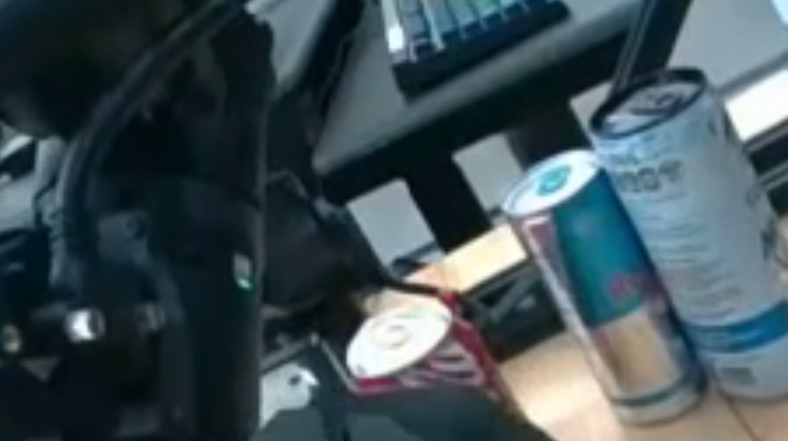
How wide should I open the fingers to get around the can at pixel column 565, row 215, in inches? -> A gripper closing on the can at pixel column 565, row 215 needs an opening of about 1.9 inches.
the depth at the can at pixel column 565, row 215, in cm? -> The can at pixel column 565, row 215 lies at roughly 52.7 centimeters from the camera.
